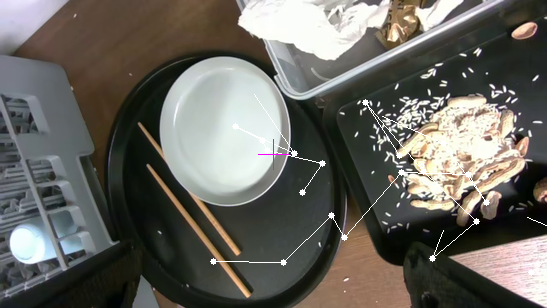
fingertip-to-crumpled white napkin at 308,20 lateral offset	right: 32 mm
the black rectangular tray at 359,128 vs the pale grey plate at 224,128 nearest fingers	the black rectangular tray
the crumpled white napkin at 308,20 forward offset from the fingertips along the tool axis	199 mm
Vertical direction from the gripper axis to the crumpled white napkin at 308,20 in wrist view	up
